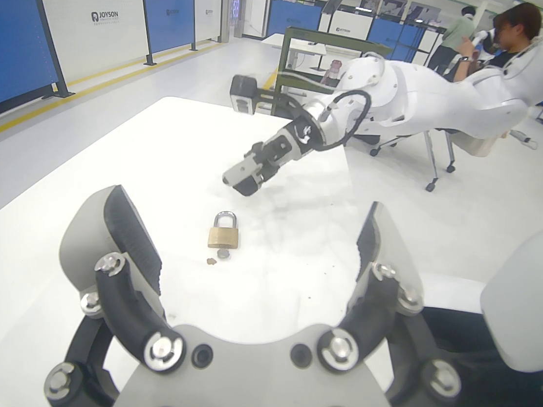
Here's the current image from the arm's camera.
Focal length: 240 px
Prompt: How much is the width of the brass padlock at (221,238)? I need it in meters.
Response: 0.042

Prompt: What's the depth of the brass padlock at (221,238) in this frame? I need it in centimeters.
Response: 35.4

